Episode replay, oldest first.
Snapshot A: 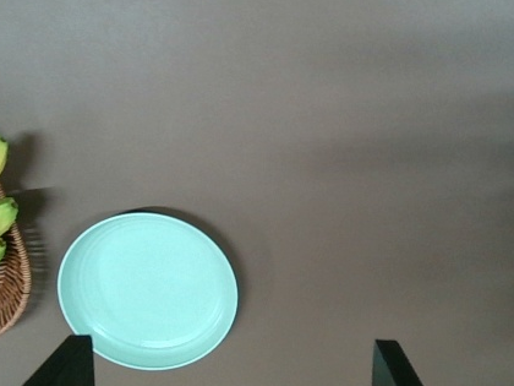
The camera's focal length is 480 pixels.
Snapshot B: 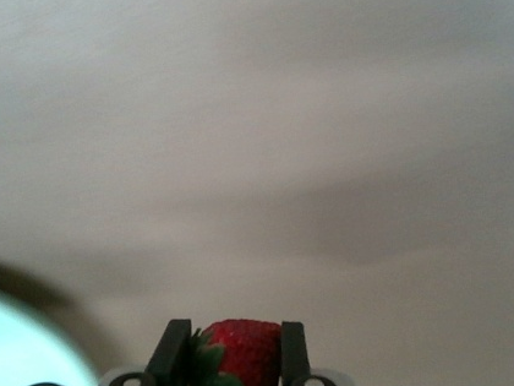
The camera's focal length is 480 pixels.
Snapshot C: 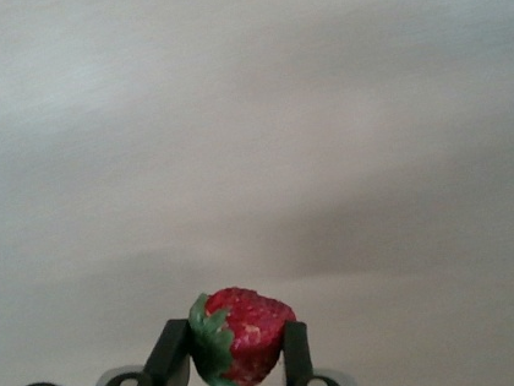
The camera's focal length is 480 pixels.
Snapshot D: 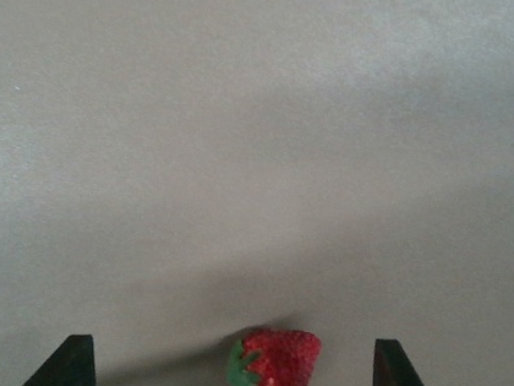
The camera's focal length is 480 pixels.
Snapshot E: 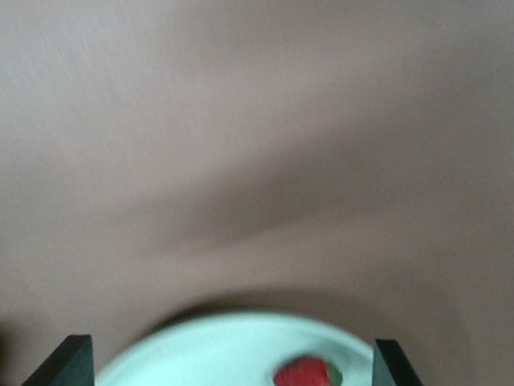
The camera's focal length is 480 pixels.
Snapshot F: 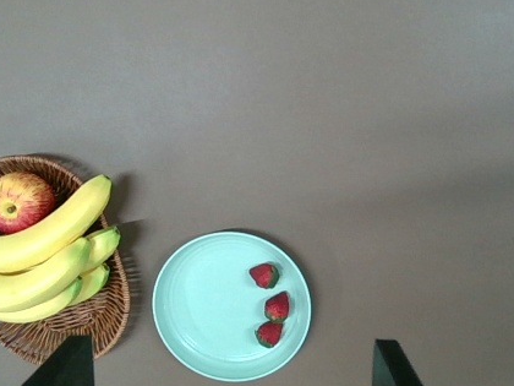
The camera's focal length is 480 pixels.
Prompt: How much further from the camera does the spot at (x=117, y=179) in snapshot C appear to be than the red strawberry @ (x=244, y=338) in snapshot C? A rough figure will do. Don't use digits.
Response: eight centimetres

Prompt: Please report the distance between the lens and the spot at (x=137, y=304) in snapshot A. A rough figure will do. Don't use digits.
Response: fifty-six centimetres

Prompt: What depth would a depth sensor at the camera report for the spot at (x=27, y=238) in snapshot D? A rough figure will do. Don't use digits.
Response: nineteen centimetres

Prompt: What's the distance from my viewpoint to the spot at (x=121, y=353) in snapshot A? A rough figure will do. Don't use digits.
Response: fifty-six centimetres

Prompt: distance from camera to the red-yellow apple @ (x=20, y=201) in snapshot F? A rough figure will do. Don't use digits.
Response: fifty-four centimetres

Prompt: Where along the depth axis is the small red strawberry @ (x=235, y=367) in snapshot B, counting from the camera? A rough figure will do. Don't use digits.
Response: fourteen centimetres

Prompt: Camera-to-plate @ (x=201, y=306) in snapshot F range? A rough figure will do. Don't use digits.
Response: sixty-two centimetres

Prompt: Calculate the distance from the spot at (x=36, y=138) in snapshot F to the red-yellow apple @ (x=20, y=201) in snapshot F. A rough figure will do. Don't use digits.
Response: ten centimetres

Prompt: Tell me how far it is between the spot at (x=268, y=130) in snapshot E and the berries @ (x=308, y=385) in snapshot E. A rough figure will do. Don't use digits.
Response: fourteen centimetres

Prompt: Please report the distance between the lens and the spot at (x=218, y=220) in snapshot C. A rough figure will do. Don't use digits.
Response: twenty-two centimetres

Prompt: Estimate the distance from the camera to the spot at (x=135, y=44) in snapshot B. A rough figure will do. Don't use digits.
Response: twenty-one centimetres

